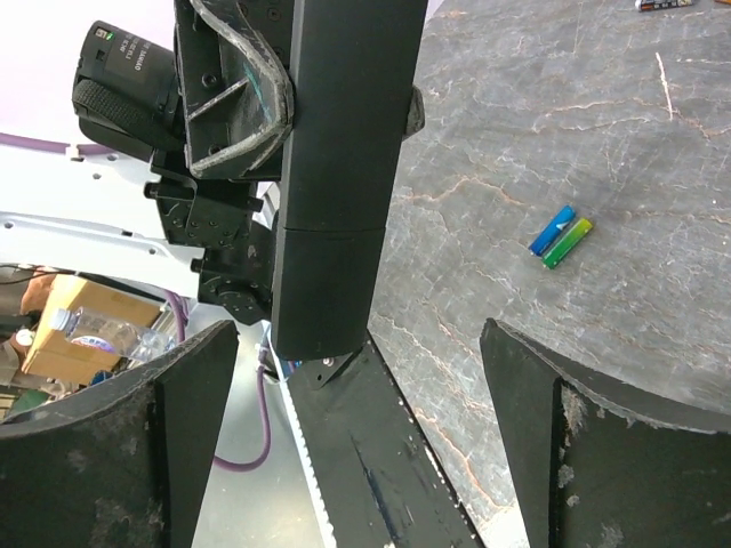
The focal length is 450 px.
Question: To get my fingers lined up with the green battery at <575, 234>, which way and how far do I move sideways?
Answer: Right by 15.7 centimetres.

Question: Side offset from my fingertips to the blue battery at <552, 231>?
Answer: Right by 14.6 centimetres.

Question: In gripper-forward terms, how far away is the blue battery at <552, 231> from the tips?
Answer: 15.5 centimetres.

